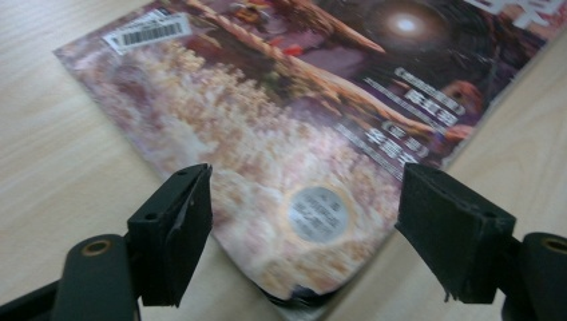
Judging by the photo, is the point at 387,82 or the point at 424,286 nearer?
the point at 424,286

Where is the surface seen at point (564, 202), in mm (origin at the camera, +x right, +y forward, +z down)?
(124, 128, 18)

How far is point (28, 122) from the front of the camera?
5.62 inches

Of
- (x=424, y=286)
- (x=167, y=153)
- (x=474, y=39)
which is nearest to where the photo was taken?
(x=424, y=286)

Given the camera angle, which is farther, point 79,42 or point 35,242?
point 79,42

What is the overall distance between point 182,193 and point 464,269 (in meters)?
0.07

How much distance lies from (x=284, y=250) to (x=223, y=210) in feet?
0.10

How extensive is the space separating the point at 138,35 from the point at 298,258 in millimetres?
155

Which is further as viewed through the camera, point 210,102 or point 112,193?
point 210,102

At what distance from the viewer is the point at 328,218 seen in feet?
0.40

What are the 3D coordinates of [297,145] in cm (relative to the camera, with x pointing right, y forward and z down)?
(0.6, 13.3, -0.7)

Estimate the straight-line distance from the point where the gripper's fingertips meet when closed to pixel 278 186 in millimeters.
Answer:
19

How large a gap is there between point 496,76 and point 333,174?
0.11 metres

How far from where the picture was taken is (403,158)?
0.421 feet

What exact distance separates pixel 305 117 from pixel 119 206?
9.1 centimetres

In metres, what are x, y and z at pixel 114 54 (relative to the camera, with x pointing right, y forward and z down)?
(-0.096, 0.164, -0.061)

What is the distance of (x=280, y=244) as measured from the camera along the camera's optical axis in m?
0.12

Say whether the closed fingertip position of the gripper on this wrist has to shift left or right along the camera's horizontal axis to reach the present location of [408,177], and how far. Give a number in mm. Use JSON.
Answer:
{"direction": "right", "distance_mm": 28}

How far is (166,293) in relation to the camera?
66 millimetres

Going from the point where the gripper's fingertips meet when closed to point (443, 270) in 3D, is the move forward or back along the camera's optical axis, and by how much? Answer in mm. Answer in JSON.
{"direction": "back", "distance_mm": 40}

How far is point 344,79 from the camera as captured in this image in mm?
149

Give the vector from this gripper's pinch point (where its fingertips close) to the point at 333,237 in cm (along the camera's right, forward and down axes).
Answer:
(1.1, 0.5, 2.4)

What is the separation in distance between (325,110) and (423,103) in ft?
0.16

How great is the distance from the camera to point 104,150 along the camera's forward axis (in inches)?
5.36

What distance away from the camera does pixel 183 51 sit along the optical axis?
0.530 ft

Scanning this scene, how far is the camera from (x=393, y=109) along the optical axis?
14.1cm

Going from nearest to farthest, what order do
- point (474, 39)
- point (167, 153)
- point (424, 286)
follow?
point (424, 286) → point (167, 153) → point (474, 39)
